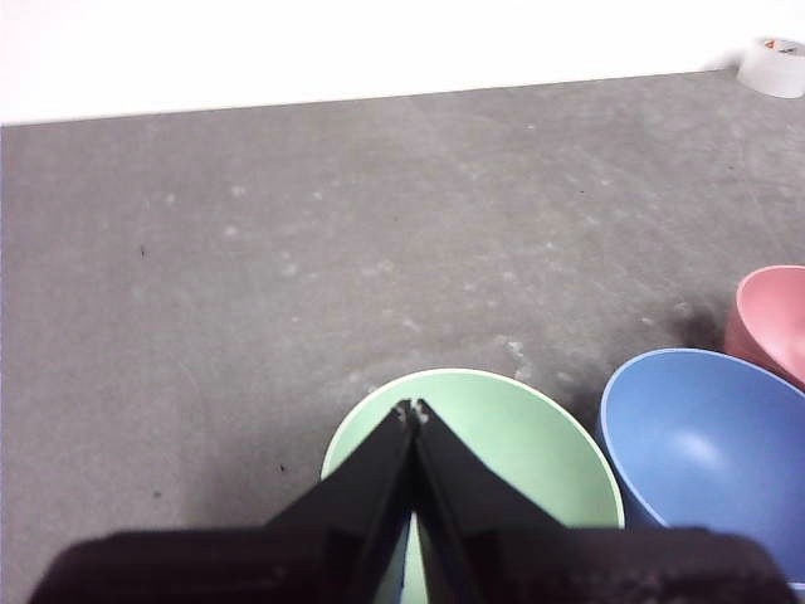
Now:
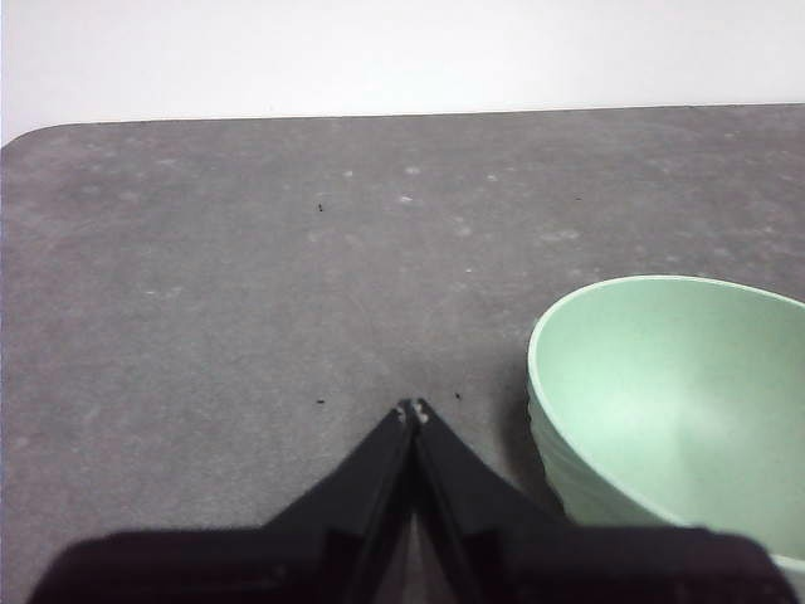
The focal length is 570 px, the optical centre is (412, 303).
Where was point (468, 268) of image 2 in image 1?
[293, 317]
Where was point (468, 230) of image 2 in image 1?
[294, 269]
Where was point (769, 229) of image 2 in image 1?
[549, 244]
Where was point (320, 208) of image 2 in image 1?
[142, 251]
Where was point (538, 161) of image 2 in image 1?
[362, 171]
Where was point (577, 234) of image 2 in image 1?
[393, 265]
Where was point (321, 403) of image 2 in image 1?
[158, 496]
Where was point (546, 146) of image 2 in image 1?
[369, 150]
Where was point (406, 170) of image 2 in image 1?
[232, 190]
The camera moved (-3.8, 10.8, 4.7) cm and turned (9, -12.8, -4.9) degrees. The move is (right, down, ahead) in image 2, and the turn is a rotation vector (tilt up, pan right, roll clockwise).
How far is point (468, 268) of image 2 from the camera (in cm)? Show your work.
In image 1: (293, 317)
Lens distortion: small
With the camera's turn undone = (293, 317) rotated by (-9, 12.8, 4.9) degrees = (417, 402)
Parallax in y = 402 - 268 = 134 px
Pixels from centre = 402 - 303 = 99 px
Depth = (focal length × move down - pixels from centre × move ahead) / parallax = (570 × 10.8 - 99 × 4.7) / 134 = (6156 - 465.3) / 134 = 5690.7 / 134 = 42.5 cm
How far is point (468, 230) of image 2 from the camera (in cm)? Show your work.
In image 1: (294, 269)
Lens distortion: small
With the camera's turn undone = (294, 269) rotated by (-9, 12.8, 4.9) degrees = (422, 354)
Parallax in y = 354 - 230 = 124 px
Pixels from centre = 354 - 303 = 51 px
Depth = (focal length × move down - pixels from centre × move ahead) / parallax = (570 × 10.8 - 51 × 4.7) / 124 = (6156 - 239.7) / 124 = 5916.3 / 124 = 47.7 cm
